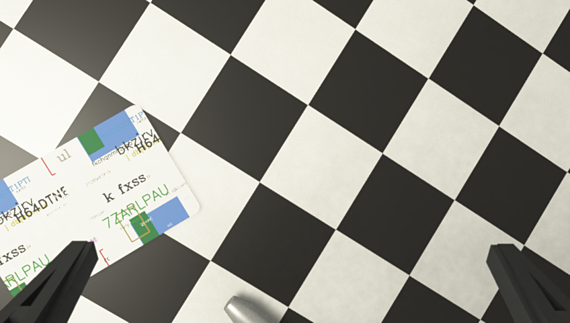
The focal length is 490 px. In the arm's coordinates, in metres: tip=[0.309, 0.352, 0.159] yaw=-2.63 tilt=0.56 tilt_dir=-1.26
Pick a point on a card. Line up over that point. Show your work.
Card: at (91, 198)
Spot straight below the gripper: (264, 208)
Gap right in the image ≈ -0.074 m
Gap up in the image ≈ 0.005 m
Image right, in the arm's axes = (cos(yaw), sin(yaw)) = (cos(-2.63), sin(-2.63)) = (-0.872, -0.490)
Image up, in the arm's axes = (-sin(yaw), cos(yaw)) = (0.490, -0.872)
Move = gap right * image right + gap up * image up = -0.074 * (-0.872, -0.490) + 0.005 * (0.490, -0.872) = (0.067, 0.032) m
Target = tip + move = (0.309, 0.352) + (0.067, 0.032) = (0.376, 0.384) m
Distance to move = sqrt(0.067^2 + 0.032^2) = 0.074 m
Lined up before the move (within 0.02 m)? 0.074 >= 0.02, so no
